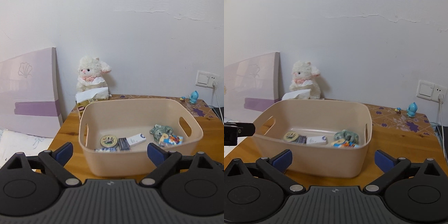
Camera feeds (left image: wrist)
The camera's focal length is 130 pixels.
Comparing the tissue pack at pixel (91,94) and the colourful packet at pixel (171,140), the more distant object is the tissue pack.
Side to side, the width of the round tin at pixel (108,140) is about 5.3 centimetres.
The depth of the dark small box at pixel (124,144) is 36.6 centimetres.
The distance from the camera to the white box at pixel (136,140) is 38.9 centimetres.
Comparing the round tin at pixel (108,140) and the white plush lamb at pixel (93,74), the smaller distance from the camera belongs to the round tin.
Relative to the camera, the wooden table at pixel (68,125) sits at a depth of 49.5 centimetres.
